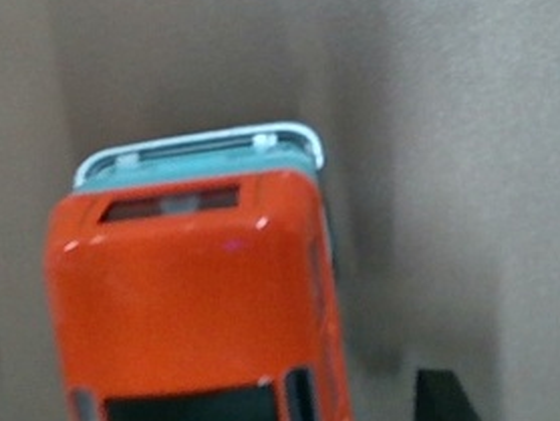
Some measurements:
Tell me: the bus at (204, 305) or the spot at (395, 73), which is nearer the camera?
The bus at (204, 305)
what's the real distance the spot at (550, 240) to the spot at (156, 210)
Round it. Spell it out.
Four inches
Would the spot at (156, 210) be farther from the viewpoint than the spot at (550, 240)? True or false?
False
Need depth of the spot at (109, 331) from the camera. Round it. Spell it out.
Five inches
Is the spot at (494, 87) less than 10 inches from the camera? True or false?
True
